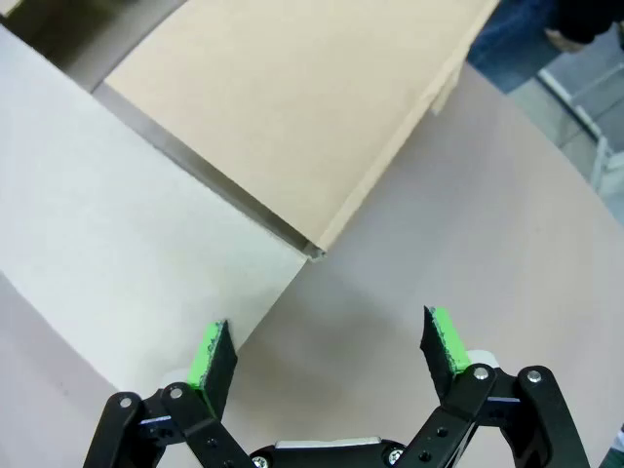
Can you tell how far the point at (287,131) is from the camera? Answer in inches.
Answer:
5.4
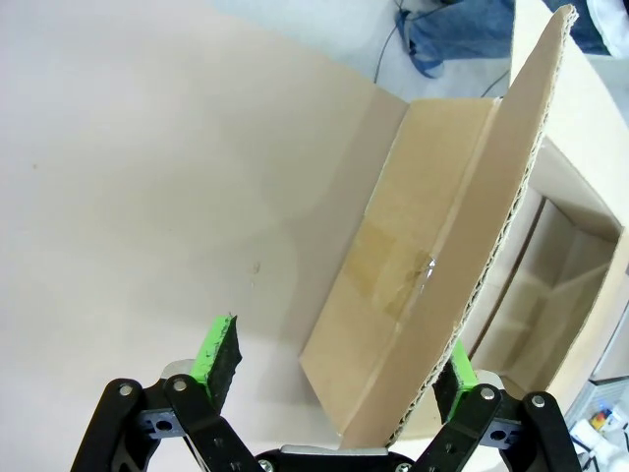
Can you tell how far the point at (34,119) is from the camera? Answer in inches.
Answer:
7.3
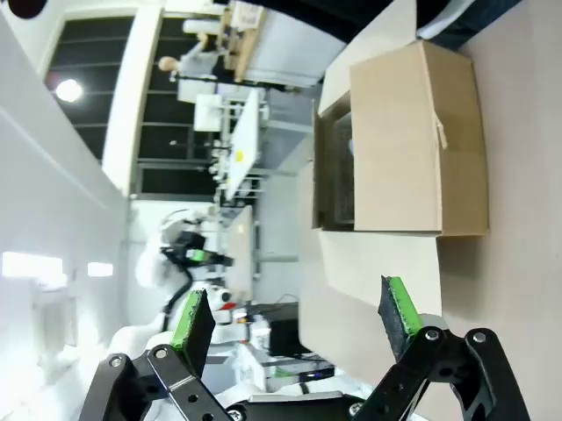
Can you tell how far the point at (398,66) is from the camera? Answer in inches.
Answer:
15.6
